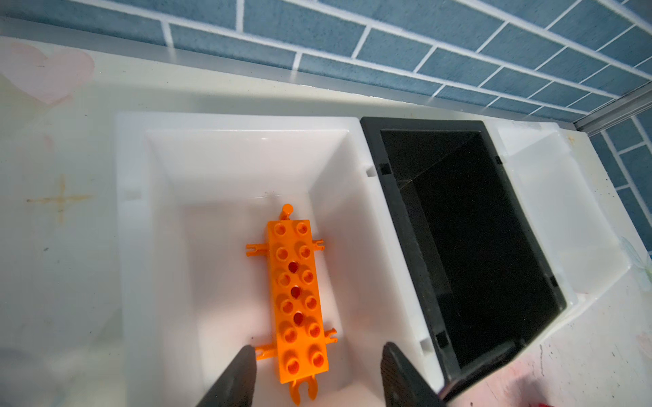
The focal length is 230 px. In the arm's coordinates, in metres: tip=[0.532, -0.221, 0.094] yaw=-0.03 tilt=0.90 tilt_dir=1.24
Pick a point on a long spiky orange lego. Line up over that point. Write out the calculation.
Long spiky orange lego: pixel (298, 296)
Spot straight below the gripper: (288, 336)
Gap right in the picture ≈ 0.006 m
Gap up in the picture ≈ 0.022 m
Picture right, in the arm's axes = (cos(yaw), sin(yaw)) = (cos(-0.03), sin(-0.03)) = (1.000, -0.030)
Picture up, in the arm's axes = (-sin(yaw), cos(yaw)) = (0.030, 1.000)
Move = gap right * picture right + gap up * picture up = 0.006 * (1.000, -0.030) + 0.022 * (0.030, 1.000) = (0.007, 0.022) m
Goal = tip + move = (0.532, -0.221) + (0.007, 0.022) = (0.539, -0.199) m
Length of the move = sqrt(0.007^2 + 0.022^2) = 0.023 m
Lined up before the move (within 0.02 m)? 0.023 >= 0.02, so no
